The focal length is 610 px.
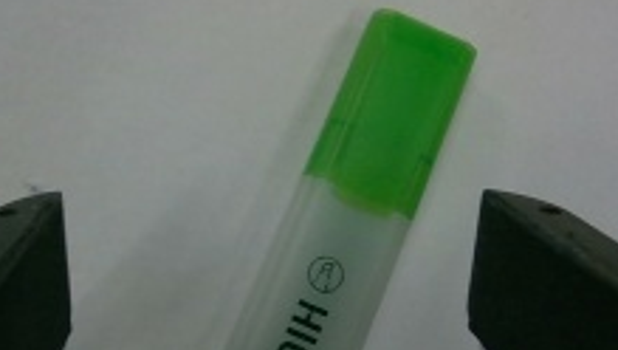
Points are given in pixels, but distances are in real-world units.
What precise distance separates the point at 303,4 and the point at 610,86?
74 millimetres

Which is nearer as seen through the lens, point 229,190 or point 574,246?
point 574,246

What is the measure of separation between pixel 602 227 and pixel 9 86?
137mm

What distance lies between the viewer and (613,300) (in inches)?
2.98

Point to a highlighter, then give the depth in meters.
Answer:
(289,342), 0.128 meters

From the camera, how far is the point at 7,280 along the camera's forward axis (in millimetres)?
69

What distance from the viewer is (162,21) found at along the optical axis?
0.14 m

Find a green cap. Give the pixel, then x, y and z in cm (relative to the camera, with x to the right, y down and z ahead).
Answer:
(390, 108), at (1.7, -1.4, 13.4)

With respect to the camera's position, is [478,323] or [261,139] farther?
[261,139]

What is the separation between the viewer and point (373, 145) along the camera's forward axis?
132mm

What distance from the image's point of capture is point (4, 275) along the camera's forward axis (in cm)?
6.9

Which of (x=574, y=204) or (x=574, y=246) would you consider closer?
(x=574, y=246)

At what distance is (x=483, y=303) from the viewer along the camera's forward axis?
0.10 meters

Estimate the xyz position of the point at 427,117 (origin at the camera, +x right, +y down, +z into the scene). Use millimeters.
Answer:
(25, -12, 136)

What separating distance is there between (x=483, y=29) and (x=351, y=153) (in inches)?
1.90

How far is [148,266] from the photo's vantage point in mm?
130

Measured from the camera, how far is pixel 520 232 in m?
0.09

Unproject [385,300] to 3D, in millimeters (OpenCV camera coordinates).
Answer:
(16, 27, 137)
